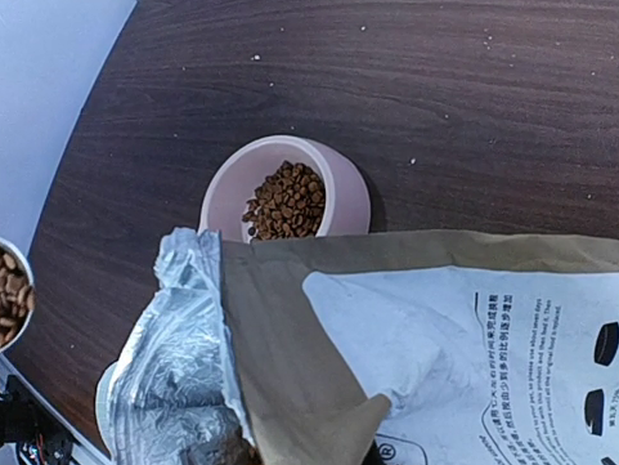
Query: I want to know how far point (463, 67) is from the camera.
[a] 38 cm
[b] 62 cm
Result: [a]
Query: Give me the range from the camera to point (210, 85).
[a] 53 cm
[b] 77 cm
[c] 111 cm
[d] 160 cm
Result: [a]
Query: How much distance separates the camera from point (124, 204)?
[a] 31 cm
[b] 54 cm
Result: [b]
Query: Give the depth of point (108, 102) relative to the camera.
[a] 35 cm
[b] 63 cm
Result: [b]
